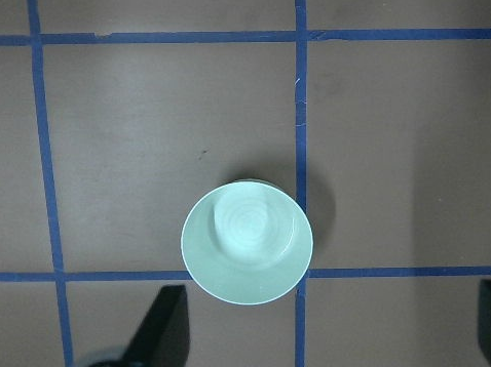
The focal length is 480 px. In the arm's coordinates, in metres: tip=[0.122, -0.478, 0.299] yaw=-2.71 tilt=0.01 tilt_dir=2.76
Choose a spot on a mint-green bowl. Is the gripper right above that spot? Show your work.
Mint-green bowl: at (246, 236)
Going straight down, the gripper lands at: (305, 143)
Gap right in the image ~ -0.061 m
Gap up in the image ~ -0.094 m
Image right, in the arm's axes = (cos(yaw), sin(yaw)) = (cos(-2.71), sin(-2.71)) = (-0.908, -0.418)
Image up, in the arm's axes = (-sin(yaw), cos(yaw)) = (0.418, -0.908)
Move = gap right * image right + gap up * image up = -0.061 * (-0.908, -0.418) + (-0.094) * (0.418, -0.908) = (0.016, 0.111) m
New position = tip + move = (0.122, -0.478) + (0.016, 0.111) = (0.138, -0.367) m
Distance to move = sqrt(0.016**2 + 0.111**2) = 0.112 m
Lined up (within 0.02 m)? 0.112 >= 0.02, so no
